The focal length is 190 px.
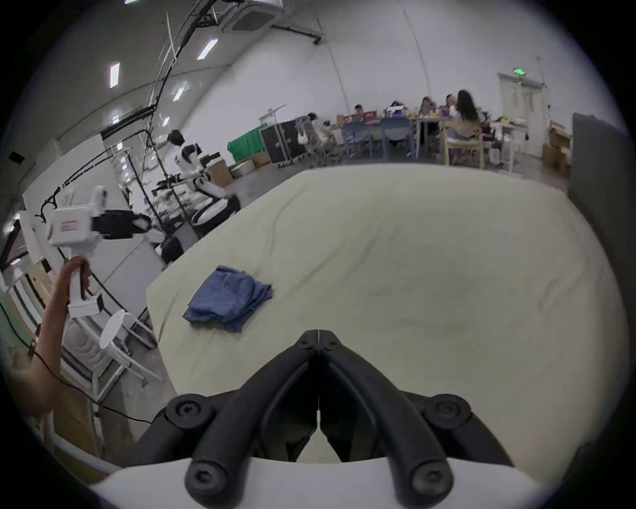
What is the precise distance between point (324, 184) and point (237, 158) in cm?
911.5

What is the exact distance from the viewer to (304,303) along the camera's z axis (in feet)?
1.380

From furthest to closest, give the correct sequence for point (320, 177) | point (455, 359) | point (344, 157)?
1. point (344, 157)
2. point (320, 177)
3. point (455, 359)

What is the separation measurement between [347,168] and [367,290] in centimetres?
109.4

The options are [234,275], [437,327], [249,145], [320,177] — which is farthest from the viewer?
[249,145]

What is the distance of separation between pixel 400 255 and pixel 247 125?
9.543 m

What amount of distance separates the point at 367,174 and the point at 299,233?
0.631 m

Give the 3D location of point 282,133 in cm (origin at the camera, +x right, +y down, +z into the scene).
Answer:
(-99.2, -336.6, 448.1)

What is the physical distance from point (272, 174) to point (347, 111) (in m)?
3.158

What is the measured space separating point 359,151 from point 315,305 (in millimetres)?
4257

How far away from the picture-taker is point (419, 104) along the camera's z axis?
351.8 cm

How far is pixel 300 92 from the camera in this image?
4.988 metres

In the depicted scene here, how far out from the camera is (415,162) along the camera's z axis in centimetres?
266.7

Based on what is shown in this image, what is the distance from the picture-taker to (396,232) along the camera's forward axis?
0.525 m

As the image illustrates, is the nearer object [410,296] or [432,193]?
[410,296]

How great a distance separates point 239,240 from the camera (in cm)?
77.8

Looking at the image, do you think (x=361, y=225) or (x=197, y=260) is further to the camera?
(x=197, y=260)

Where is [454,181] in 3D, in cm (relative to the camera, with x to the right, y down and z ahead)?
(64.9, -34.6, 69.7)

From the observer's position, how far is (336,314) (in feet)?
1.235

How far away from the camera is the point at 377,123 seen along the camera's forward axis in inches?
108.98

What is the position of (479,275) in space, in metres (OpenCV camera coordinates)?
(0.369, 0.047, 0.325)

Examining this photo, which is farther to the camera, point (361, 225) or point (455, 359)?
point (361, 225)

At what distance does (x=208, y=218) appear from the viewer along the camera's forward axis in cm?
214.9
